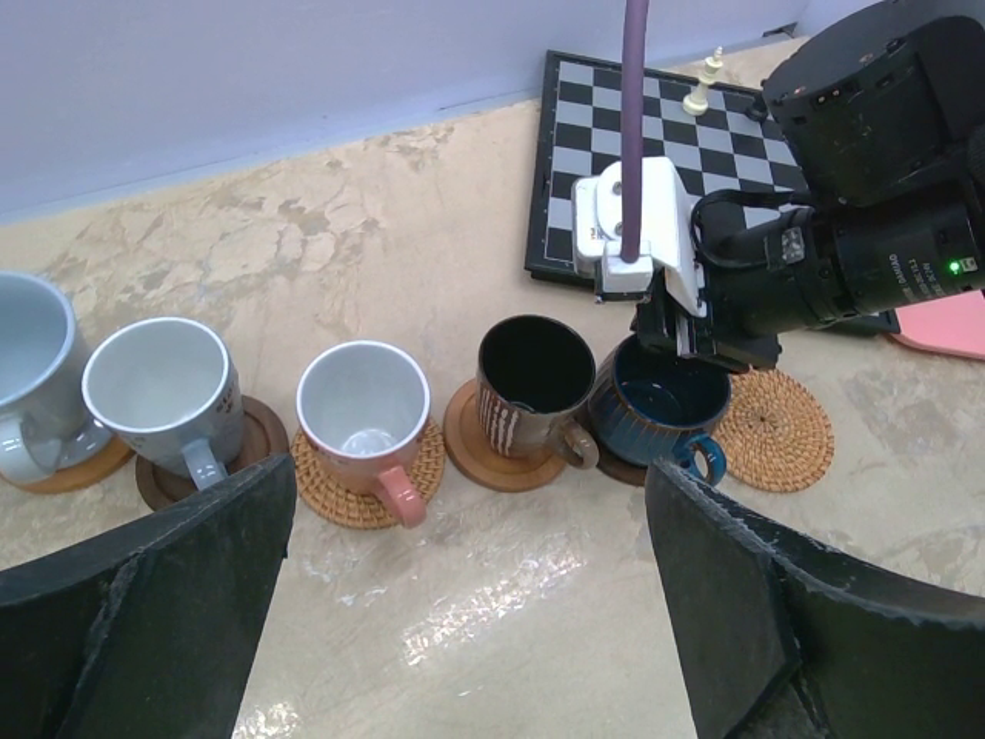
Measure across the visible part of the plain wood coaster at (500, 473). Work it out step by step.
Actual span ≈ 7.9 cm
Edges: (448, 408), (534, 487)
Span in the image = √((534 − 448)² + (487 − 408)²) = 117 px
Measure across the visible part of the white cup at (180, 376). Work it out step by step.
Actual span ≈ 7.2 cm
Edges: (137, 453), (208, 329)
Span in the image = √((208 − 137)² + (453 − 329)²) = 143 px
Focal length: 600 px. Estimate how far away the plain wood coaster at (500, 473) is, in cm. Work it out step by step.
Depth = focal length × actual span ÷ span in the image = 600 × 7.9 ÷ 117 = 40.5 cm
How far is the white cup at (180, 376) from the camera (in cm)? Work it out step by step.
Depth = focal length × actual span ÷ span in the image = 600 × 7.2 ÷ 143 = 30.2 cm
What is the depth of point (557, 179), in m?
0.53
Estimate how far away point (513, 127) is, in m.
0.59
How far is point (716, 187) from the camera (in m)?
0.55
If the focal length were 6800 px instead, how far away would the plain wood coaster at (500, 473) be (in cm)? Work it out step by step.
Depth = focal length × actual span ÷ span in the image = 6800 × 7.9 ÷ 117 = 459.1 cm
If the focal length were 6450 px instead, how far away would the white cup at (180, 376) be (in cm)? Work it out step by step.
Depth = focal length × actual span ÷ span in the image = 6450 × 7.2 ÷ 143 = 324.8 cm
